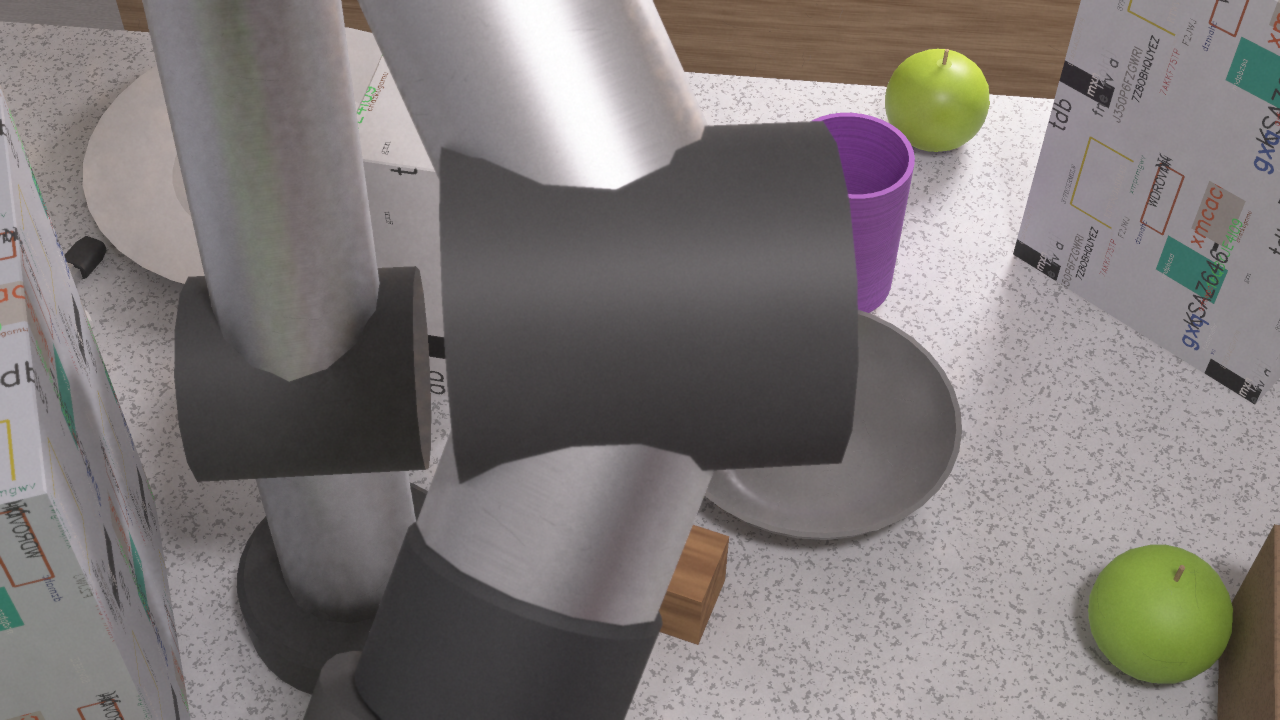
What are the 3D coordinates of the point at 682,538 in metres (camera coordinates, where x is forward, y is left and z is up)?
(0.397, -0.010, -0.043)

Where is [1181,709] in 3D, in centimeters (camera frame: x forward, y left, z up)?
(77.7, -25.3, -16.4)

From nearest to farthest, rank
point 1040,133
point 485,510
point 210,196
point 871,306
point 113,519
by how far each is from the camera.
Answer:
point 485,510
point 210,196
point 113,519
point 871,306
point 1040,133

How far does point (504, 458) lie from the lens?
0.378 metres

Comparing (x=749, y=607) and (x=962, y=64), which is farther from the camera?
(x=962, y=64)

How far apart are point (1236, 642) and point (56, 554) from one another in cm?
52.1

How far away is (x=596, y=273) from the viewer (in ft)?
1.182

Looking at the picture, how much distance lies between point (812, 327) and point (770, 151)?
0.043 meters

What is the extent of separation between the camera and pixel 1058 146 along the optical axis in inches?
34.93

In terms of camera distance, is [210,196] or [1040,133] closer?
[210,196]

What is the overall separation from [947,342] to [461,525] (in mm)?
575

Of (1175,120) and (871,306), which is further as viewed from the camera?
(871,306)

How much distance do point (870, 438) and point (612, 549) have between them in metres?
0.505

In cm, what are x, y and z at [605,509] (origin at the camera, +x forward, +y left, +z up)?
(37.8, 0.8, -3.4)

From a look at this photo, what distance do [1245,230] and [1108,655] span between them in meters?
0.227

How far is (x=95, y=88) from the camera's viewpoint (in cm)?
104.5

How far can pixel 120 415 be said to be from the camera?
77.8 centimetres

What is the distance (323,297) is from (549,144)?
0.261 meters

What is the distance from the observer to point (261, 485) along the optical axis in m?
0.701

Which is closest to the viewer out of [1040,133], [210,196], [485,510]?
[485,510]

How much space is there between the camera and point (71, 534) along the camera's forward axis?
0.543 m

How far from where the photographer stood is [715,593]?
31.49 inches

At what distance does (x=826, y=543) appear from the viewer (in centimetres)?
83.3
